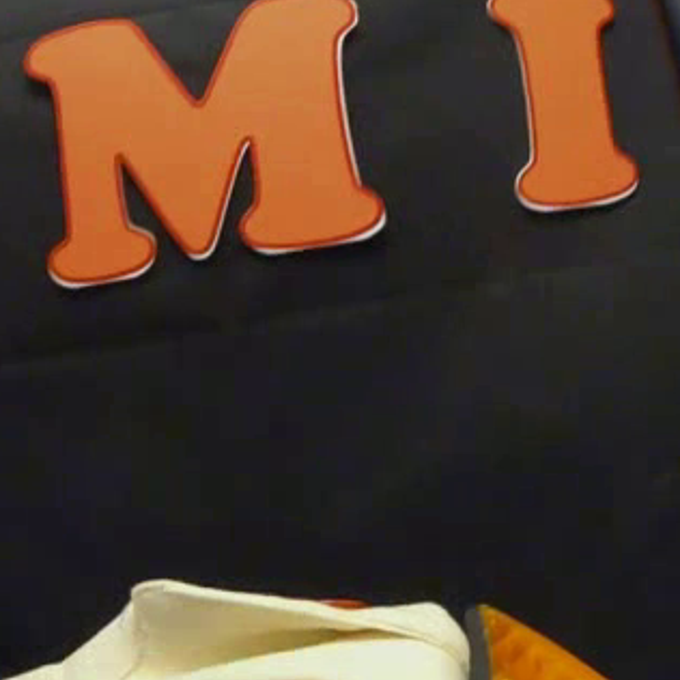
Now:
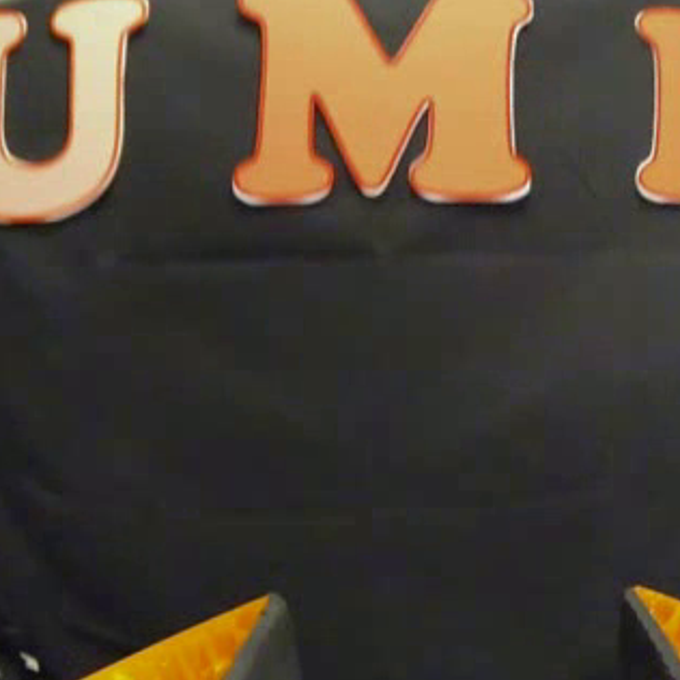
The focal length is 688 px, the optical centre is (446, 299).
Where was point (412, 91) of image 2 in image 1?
[227, 132]
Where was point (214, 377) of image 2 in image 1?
[82, 477]
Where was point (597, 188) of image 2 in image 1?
[470, 208]
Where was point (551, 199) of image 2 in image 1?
[416, 229]
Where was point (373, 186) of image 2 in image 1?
[201, 248]
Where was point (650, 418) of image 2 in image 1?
[584, 461]
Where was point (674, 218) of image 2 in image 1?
[571, 227]
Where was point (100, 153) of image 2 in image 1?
out of view
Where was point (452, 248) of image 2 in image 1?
[309, 303]
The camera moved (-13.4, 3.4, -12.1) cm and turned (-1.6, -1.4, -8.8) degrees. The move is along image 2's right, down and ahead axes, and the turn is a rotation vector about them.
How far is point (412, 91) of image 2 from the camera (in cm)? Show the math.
Same point in image 1: (227, 132)
Lens distortion: too large to triangulate
Depth by eye ≈ 78.9 cm
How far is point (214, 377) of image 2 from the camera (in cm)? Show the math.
Same point in image 1: (82, 477)
Lens distortion: too large to triangulate
Depth by eye ≈ 80.9 cm
